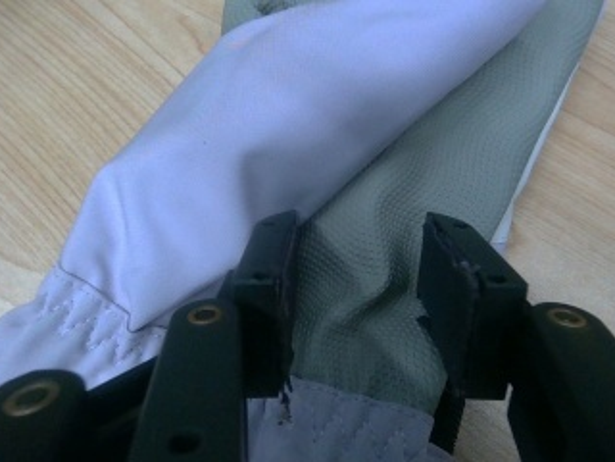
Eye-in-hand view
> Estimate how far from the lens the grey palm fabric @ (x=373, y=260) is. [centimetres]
9.2 centimetres
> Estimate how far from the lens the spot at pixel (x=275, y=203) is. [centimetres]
8.9 centimetres
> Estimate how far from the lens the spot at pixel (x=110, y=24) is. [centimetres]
15.6 centimetres
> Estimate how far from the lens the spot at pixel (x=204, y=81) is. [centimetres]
9.1 centimetres
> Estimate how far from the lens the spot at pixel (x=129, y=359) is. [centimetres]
9.3 centimetres
